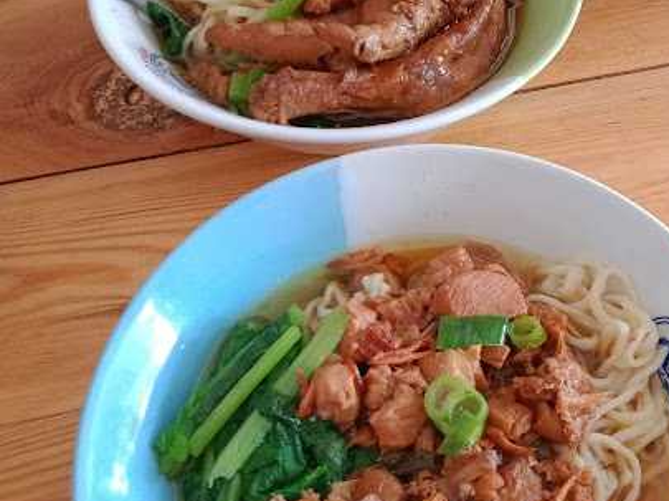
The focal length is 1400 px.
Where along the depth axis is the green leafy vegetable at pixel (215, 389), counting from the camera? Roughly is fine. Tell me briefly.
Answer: 16 inches or so.
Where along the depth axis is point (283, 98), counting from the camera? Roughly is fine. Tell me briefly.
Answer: 18 inches or so.
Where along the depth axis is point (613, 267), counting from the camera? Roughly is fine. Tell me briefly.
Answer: 16 inches or so.
